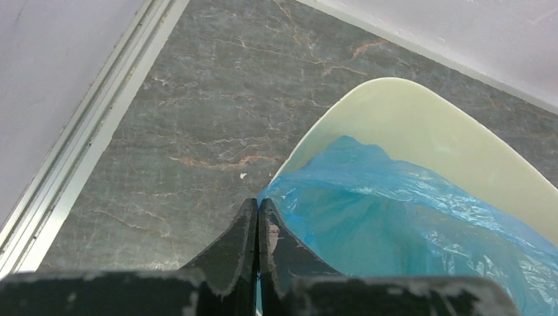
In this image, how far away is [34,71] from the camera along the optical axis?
39.9 centimetres

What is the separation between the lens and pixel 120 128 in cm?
47.8

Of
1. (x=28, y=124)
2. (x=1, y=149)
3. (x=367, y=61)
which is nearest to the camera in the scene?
(x=1, y=149)

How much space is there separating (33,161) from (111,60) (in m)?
0.185

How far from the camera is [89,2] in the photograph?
1.483 ft

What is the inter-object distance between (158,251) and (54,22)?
29.8 cm

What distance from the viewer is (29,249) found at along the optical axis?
42.7 centimetres

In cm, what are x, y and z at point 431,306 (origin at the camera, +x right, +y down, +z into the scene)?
(1.3, 1.3, 3.2)

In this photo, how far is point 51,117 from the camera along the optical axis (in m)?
0.465

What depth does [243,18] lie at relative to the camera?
57.2cm

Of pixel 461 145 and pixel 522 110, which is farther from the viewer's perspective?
pixel 522 110

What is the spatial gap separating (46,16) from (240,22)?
10.89 inches

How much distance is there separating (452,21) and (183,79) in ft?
1.423

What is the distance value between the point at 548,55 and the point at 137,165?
2.131 ft

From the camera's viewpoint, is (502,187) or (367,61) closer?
(502,187)

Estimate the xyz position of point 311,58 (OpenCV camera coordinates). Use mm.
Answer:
(50, -158, 575)

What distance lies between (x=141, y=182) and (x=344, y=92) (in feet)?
1.086

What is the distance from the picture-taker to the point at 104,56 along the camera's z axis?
53.3 centimetres

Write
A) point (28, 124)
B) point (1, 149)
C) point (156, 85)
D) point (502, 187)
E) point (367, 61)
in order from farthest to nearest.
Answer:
1. point (367, 61)
2. point (156, 85)
3. point (28, 124)
4. point (1, 149)
5. point (502, 187)

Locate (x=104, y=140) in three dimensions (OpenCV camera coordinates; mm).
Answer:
(-237, -24, 474)

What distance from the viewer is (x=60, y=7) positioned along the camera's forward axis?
40.0cm

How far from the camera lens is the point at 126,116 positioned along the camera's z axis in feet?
1.592

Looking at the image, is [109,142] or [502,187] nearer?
[502,187]
